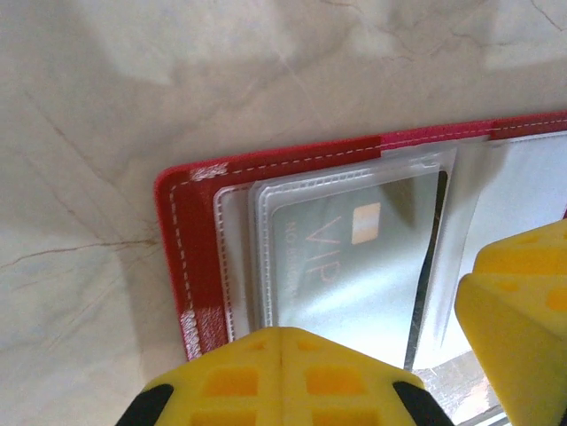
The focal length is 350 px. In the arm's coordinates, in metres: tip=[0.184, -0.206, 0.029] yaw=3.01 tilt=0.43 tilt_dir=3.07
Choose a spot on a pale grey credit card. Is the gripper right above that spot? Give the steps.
Pale grey credit card: at (354, 256)
Where the gripper would land: (266, 322)
Offset right in the picture: about 0.028 m
Offset up in the picture: about 0.016 m
Picture right, in the arm's axes = (cos(yaw), sin(yaw)) = (cos(3.01), sin(3.01)) = (-0.991, 0.131)
Picture up, in the arm's axes = (-sin(yaw), cos(yaw)) = (-0.131, -0.991)
Move = offset right * picture right + offset up * picture up = 0.028 * (-0.991, 0.131) + 0.016 * (-0.131, -0.991) = (-0.030, -0.012) m
Goal = tip + move = (0.184, -0.206) + (-0.030, -0.012) = (0.154, -0.218) m
Distance to move = sqrt((-0.030)^2 + (-0.012)^2) = 0.032 m
Lined up (within 0.02 m)? 0.032 >= 0.02, so no
